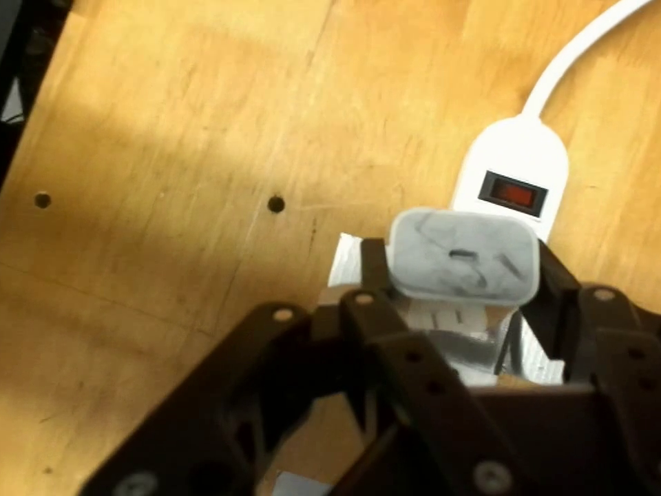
| the white charger block at (x=462, y=253) long side | 4.2 centimeters |
| object width the white charger block at (x=462, y=253) | 2.6 centimeters |
